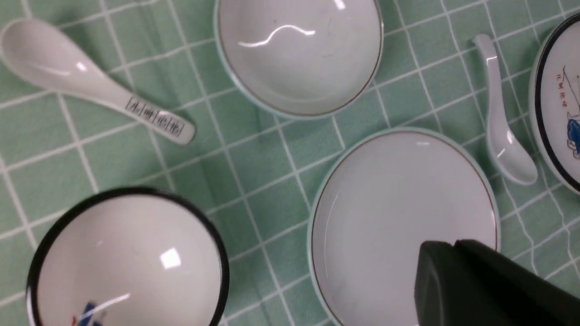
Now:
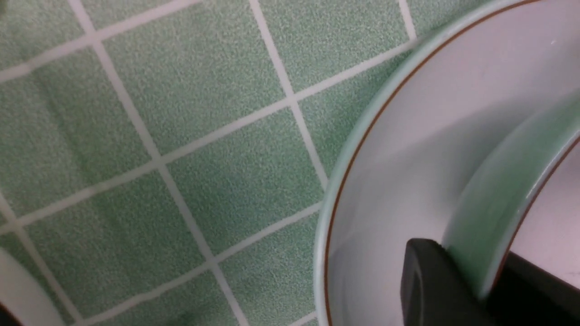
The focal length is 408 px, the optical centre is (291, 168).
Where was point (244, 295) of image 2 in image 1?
[274, 262]
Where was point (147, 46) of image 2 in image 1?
[243, 153]
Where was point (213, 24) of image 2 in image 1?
[267, 145]
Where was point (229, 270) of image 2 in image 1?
[268, 248]
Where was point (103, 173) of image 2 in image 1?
[222, 201]
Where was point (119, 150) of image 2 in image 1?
[229, 192]
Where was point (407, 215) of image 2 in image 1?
[346, 226]
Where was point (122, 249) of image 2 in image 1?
[225, 235]
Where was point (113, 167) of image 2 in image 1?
[226, 199]
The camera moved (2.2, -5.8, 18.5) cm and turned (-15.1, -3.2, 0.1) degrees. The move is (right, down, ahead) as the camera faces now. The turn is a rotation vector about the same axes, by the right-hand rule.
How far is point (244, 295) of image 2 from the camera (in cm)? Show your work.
Match in image 1: (274, 262)
Lens distortion: small
Corrected for the turn = (274, 262) rotated by (15.1, 3.2, -0.1) degrees = (297, 153)
Parallax in y = 153 − 295 = -142 px
Pixels from centre = 153 − 168 = -15 px
Depth = (focal length × move down − pixels from centre × move ahead) ÷ parallax = (408 × (-5.8) − (-15) × 18.5) ÷ (-142) = (-2366.4 − (-277.5)) ÷ (-142) = -2088.9 ÷ (-142) = 14.7 cm
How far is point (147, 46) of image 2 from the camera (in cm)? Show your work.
Match in image 1: (243, 153)
Lens distortion: small
Corrected for the turn = (243, 153) rotated by (15.1, 3.2, -0.1) degrees = (264, 42)
Parallax in x = 264 − 147 = 117 px
Pixels from centre = 264 − 291 = -27 px
Depth = (focal length × move right − pixels from centre × move ahead) ÷ parallax = (408 × 2.2 − (-27) × 18.5) ÷ 117 = (897.6 − (-499.5)) ÷ 117 = 1397.1 ÷ 117 = 11.9 cm
